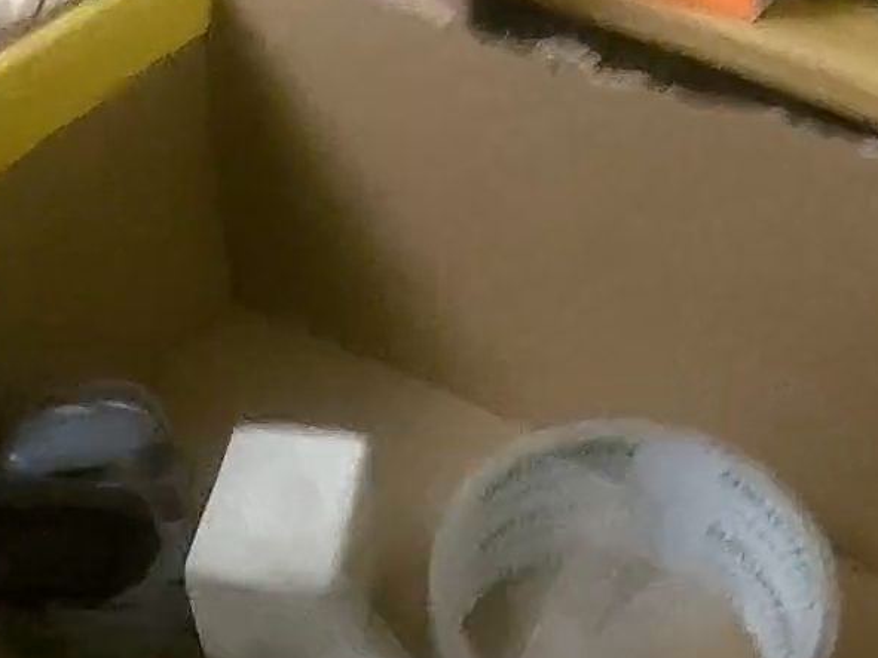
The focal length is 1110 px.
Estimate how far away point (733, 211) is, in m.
0.22
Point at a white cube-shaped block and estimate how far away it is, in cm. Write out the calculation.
Pixel: (278, 569)
Opposite edges: (187, 558), (363, 562)
Size in pixels = √((363 - 187)² + (562 - 558)²) = 176 px
True size ≈ 3.4 cm
Depth = focal length × true size / size in pixels = 1110 × 3.4 / 176 = 21.4 cm
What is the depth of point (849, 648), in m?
0.26
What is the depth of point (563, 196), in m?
0.24
